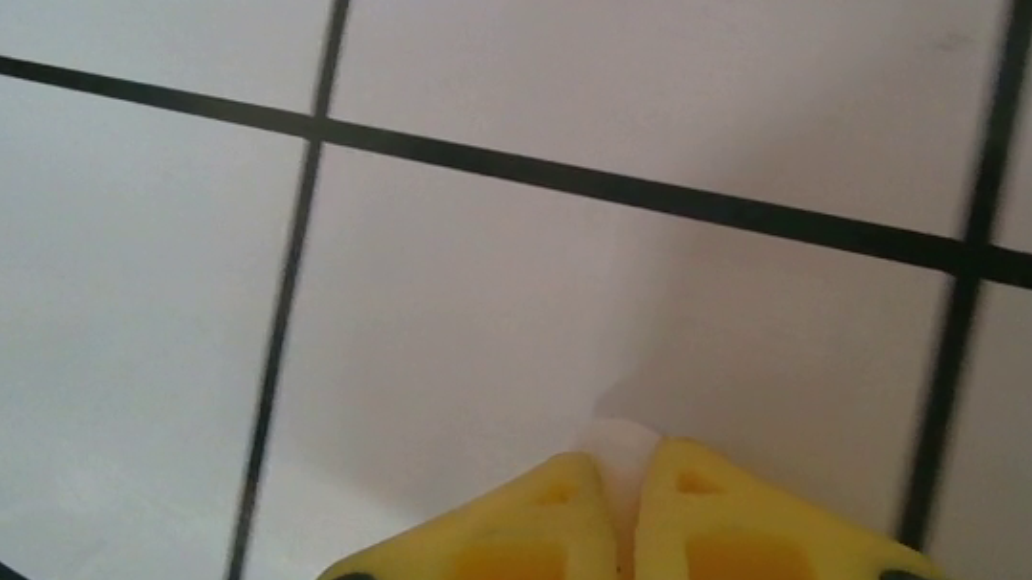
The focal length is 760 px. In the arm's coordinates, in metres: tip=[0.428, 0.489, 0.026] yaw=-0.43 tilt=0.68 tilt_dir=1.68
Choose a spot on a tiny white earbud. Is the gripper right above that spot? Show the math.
Tiny white earbud: pixel (621, 439)
Going straight down, the gripper lands at: (647, 479)
Error right in the picture ≈ -0.003 m
Error up in the picture ≈ 0.005 m
Picture right, in the arm's axes = (cos(yaw), sin(yaw)) = (cos(-0.43), sin(-0.43)) = (0.909, -0.417)
Picture up, in the arm's axes = (-sin(yaw), cos(yaw)) = (0.417, 0.909)
Move = error right × picture right + error up × picture up = -0.003 × (0.909, -0.417) + 0.005 × (0.417, 0.909) = (-0.001, 0.006) m
Goal = tip + move = (0.428, 0.489) + (-0.001, 0.006) = (0.427, 0.495) m
Distance to move = √((-0.001)² + 0.006²) = 0.006 m
Lined up (within 0.02 m)? 0.006 < 0.02, so yes
